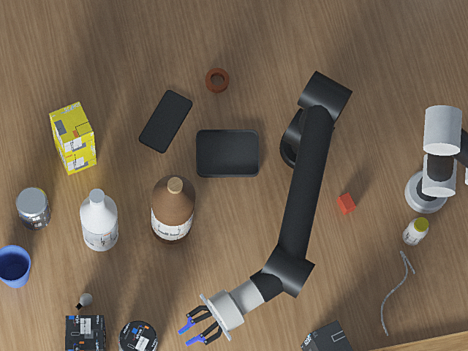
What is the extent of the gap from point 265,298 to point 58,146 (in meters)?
0.585

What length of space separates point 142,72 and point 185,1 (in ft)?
0.660

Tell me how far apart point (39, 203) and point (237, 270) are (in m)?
0.454

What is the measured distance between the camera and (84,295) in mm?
2767

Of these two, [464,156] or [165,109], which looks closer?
[464,156]

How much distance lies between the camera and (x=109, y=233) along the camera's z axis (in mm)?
2704

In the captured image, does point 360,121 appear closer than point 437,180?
No

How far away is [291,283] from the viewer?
2.571 meters

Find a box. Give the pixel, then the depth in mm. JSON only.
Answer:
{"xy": [85, 333], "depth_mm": 2570}

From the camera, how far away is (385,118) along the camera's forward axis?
9.714 ft

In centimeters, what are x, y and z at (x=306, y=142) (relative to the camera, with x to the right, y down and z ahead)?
(14.7, -6.6, 263.3)

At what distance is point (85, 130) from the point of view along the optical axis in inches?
105.14

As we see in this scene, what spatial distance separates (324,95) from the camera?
8.655 feet

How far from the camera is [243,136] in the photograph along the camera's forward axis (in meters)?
2.921

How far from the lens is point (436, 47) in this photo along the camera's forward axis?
3.022 meters

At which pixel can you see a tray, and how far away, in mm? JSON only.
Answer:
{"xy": [227, 153], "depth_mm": 2906}

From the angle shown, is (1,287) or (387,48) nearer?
(1,287)

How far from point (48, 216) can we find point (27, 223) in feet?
0.160

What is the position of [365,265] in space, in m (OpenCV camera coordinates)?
(0.288, 0.197, 2.856)
